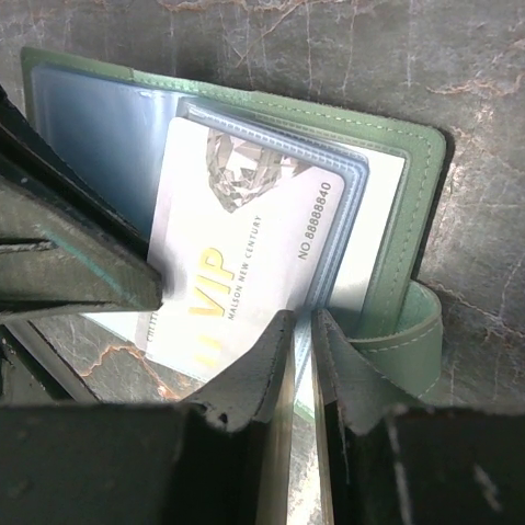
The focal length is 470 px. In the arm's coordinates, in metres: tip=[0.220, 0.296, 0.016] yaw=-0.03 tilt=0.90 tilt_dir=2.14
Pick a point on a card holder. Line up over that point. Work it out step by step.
Card holder: at (396, 329)
Going straight down, the gripper lands at: (320, 312)
Offset right in the picture ≈ 0.028 m
Offset up in the picture ≈ 0.000 m
Picture right, in the arm's axes = (cos(yaw), sin(yaw)) = (cos(-0.03), sin(-0.03)) = (1.000, -0.030)
Picture up, in the arm's axes = (-sin(yaw), cos(yaw)) = (0.030, 1.000)
Move = offset right * picture right + offset up * picture up = 0.028 * (1.000, -0.030) + 0.000 * (0.030, 1.000) = (0.028, -0.001) m
Target = tip + move = (0.220, 0.296) + (0.028, -0.001) = (0.248, 0.295) m
Length of the move = sqrt(0.028^2 + (-0.001)^2) = 0.028 m
Lined up to begin with (within 0.02 m)? 0.028 >= 0.02, so no
